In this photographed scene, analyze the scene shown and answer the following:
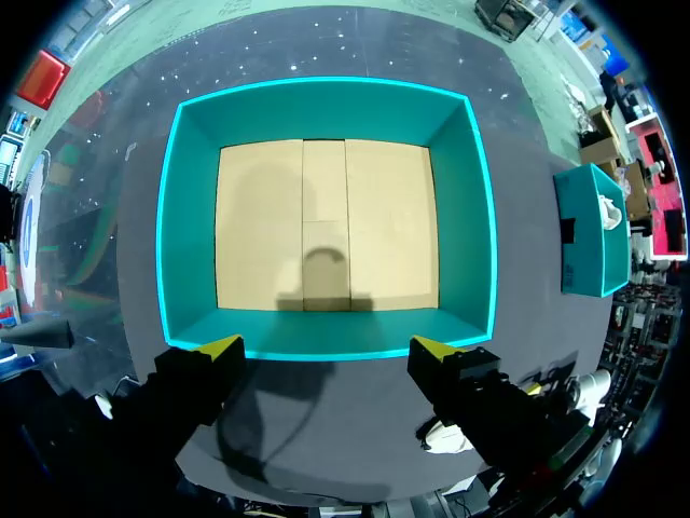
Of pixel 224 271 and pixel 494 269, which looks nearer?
pixel 494 269

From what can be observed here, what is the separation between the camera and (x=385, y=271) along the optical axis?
1.110ft

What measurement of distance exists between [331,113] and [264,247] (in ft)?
0.71

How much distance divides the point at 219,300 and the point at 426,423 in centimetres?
46.1

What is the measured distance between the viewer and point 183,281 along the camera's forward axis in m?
0.24

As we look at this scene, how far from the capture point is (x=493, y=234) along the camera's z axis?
0.676 feet

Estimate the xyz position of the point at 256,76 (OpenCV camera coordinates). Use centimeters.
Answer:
(-16.0, -36.1, 32.5)

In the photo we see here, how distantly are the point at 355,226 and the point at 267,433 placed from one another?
42.8 centimetres

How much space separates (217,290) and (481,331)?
1.248ft

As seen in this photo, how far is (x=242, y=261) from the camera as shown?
0.33 meters

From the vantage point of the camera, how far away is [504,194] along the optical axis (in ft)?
1.14

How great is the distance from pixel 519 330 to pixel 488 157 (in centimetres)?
36.6

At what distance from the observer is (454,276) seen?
0.29 meters

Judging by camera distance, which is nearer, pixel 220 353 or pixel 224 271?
pixel 220 353

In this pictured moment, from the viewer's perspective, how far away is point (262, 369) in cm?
33.8

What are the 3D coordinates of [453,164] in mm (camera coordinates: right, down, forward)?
(163, -130, 270)

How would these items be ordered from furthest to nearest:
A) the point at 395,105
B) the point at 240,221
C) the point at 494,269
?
the point at 240,221, the point at 395,105, the point at 494,269

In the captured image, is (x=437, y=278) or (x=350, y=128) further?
(x=437, y=278)

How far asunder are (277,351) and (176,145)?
266mm

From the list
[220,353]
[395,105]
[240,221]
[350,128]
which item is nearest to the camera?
[220,353]

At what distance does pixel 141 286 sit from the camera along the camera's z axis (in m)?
0.33

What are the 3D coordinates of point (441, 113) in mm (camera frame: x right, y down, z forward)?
(143, -196, 242)

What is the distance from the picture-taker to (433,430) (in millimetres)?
321
